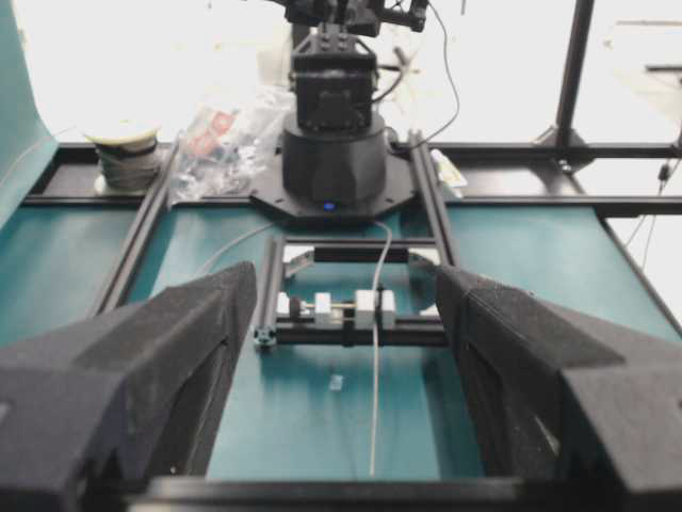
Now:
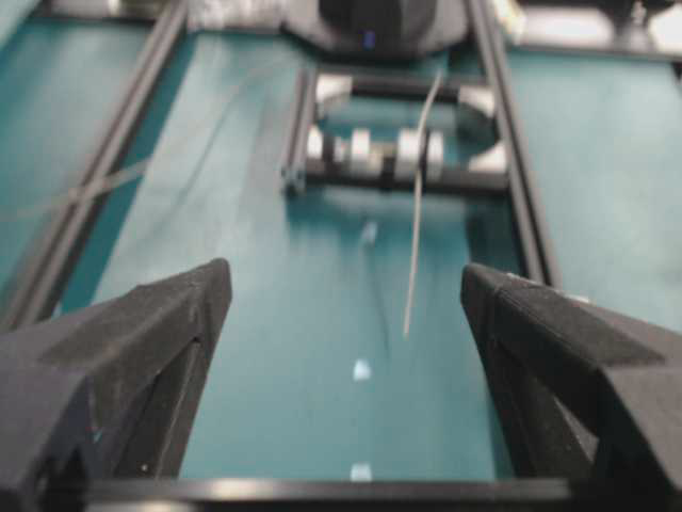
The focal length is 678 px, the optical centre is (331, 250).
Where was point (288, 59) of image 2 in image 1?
[257, 227]
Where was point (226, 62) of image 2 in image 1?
[202, 233]
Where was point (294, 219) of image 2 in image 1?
[268, 375]
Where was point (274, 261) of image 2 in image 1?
[252, 413]
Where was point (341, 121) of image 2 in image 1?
[307, 283]
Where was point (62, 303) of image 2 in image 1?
hidden
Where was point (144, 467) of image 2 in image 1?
on the gripper
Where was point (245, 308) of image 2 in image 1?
[227, 459]
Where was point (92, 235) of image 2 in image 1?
hidden
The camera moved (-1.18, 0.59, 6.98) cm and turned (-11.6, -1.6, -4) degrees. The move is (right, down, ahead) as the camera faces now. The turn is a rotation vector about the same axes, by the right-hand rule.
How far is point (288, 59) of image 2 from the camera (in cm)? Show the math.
Same point in image 1: (257, 227)
Lens distortion: small
Without the rotation = (257, 227) rotated by (11.6, 1.6, 4) degrees = (281, 82)
Disparity in y = 82 - 59 = 23 px
Pixels from centre = 82 - 250 = -168 px
Depth = (focal length · move down - pixels from centre · move ahead) / disparity = (678 · 0.59 - (-168) · 6.98) / 23 = (400.02 - (-1172.64)) / 23 = 1572.66 / 23 = 68.4 cm
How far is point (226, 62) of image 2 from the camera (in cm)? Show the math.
Same point in image 1: (202, 233)
Lens distortion: small
Without the rotation = (202, 233) rotated by (11.6, 1.6, 4) degrees = (225, 85)
Disparity in y = 85 - 62 = 23 px
Pixels from centre = 85 - 250 = -165 px
Depth = (focal length · move down - pixels from centre · move ahead) / disparity = (678 · 0.59 - (-165) · 6.98) / 23 = (400.02 - (-1151.7)) / 23 = 1551.72 / 23 = 67.5 cm
